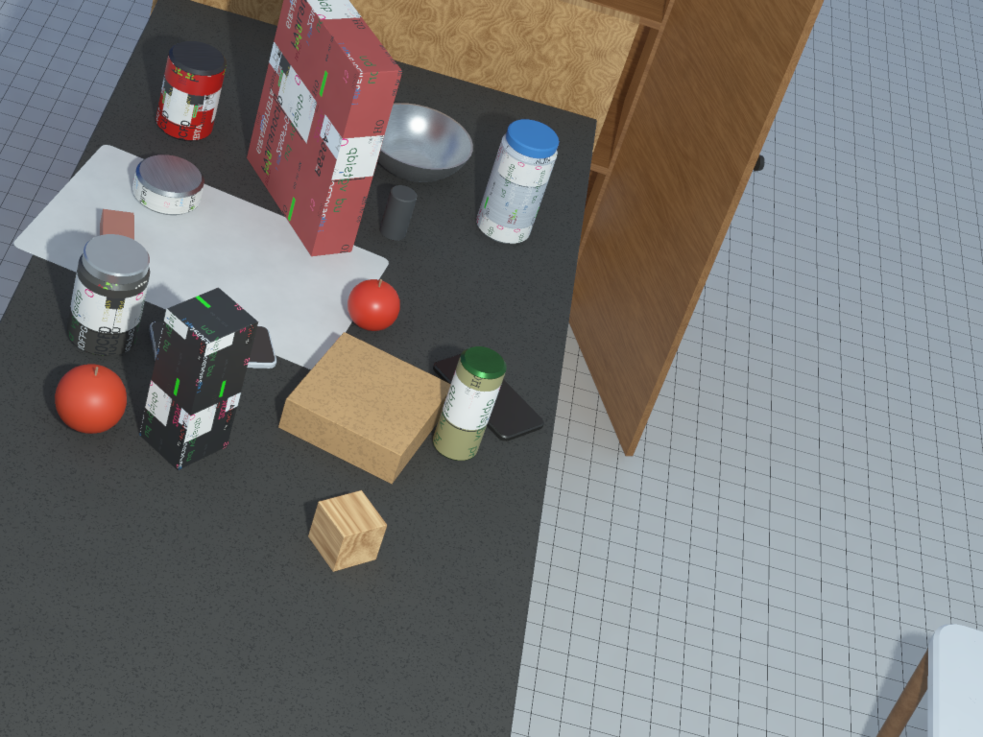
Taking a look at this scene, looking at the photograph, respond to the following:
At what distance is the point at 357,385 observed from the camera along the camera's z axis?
238.5 centimetres

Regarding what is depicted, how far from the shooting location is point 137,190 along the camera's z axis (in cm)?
259.6

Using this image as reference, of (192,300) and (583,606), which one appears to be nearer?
(192,300)

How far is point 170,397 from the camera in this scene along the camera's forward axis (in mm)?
2234

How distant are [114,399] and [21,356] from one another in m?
0.161

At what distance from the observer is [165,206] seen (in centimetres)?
259.0

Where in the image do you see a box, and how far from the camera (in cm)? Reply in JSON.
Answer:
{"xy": [323, 120], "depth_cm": 253.9}

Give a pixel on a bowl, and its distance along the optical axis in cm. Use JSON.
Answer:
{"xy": [423, 144], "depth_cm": 285.1}

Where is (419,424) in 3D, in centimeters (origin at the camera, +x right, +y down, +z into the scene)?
(-8.1, 6.3, 236.2)

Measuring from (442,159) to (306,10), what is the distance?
0.368 meters

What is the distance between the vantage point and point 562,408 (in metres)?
3.777

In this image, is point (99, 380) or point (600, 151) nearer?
point (99, 380)

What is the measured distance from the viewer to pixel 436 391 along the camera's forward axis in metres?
2.414

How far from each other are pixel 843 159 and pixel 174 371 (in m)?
2.752

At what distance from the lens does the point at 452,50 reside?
9.812ft

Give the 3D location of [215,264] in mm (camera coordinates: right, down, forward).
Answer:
(-333, -126, 2555)

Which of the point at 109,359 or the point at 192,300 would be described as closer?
the point at 192,300

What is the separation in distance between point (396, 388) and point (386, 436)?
0.085 m

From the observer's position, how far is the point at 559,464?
12.003ft
